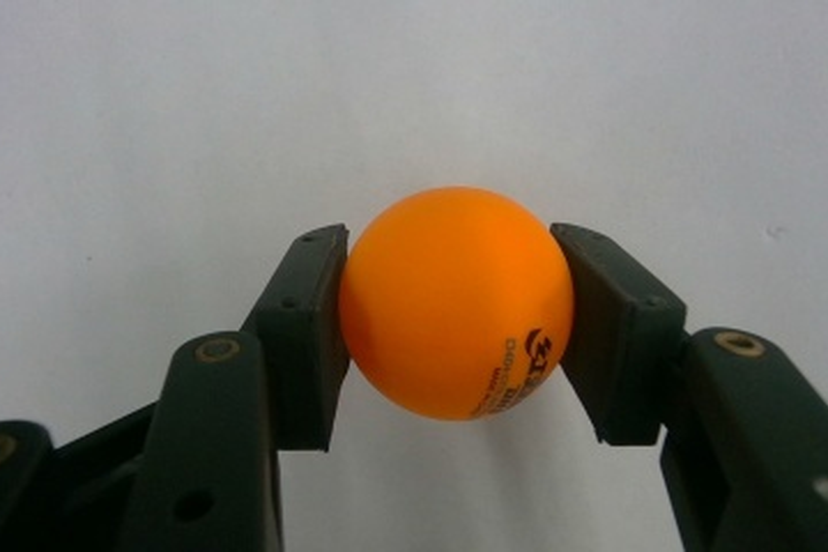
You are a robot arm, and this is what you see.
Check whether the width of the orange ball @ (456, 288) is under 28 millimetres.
No.
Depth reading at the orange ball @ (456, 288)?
Its depth is about 81 millimetres.
